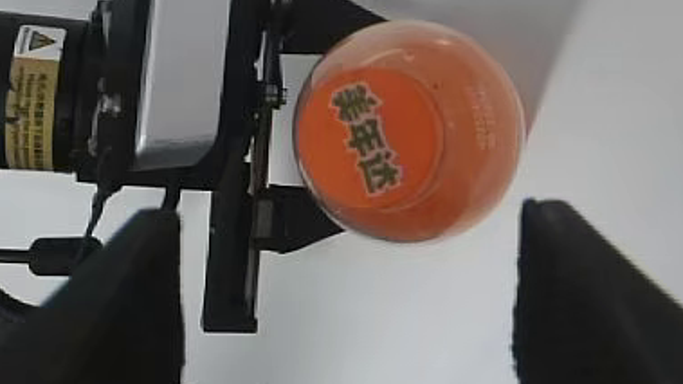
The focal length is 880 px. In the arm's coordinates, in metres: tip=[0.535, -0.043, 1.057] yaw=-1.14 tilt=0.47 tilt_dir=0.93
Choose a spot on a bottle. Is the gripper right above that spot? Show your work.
Bottle: at (411, 119)
Going straight down, the gripper lands at: (417, 208)
Offset right in the image ≈ -0.001 m
Offset up in the image ≈ 0.018 m
Image right, in the arm's axes = (cos(yaw), sin(yaw)) = (cos(-1.14), sin(-1.14)) = (0.418, -0.909)
Image up, in the arm's axes = (-sin(yaw), cos(yaw)) = (0.909, 0.418)
Move = offset right × image right + offset up × image up = -0.001 × (0.418, -0.909) + 0.018 × (0.909, 0.418) = (0.016, 0.008) m
Goal = tip + move = (0.535, -0.043) + (0.016, 0.008) = (0.551, -0.035) m
Distance to move = √(0.016² + 0.008²) = 0.018 m
Lined up (within 0.02 m)? 0.018 < 0.02, so yes
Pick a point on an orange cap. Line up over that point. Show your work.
Orange cap: at (370, 134)
Going straight down, the gripper lands at: (417, 208)
Offset right in the image ≈ -0.009 m
Offset up in the image ≈ 0.015 m
Image right, in the arm's axes = (cos(yaw), sin(yaw)) = (cos(-1.14), sin(-1.14)) = (0.418, -0.909)
Image up, in the arm's axes = (-sin(yaw), cos(yaw)) = (0.909, 0.418)
Move = offset right × image right + offset up × image up = -0.009 × (0.418, -0.909) + 0.015 × (0.909, 0.418) = (0.010, 0.014) m
Goal = tip + move = (0.535, -0.043) + (0.010, 0.014) = (0.545, -0.029) m
Distance to move = √(0.010² + 0.014²) = 0.017 m
Lined up already (within 0.02 m)? 0.017 < 0.02, so yes
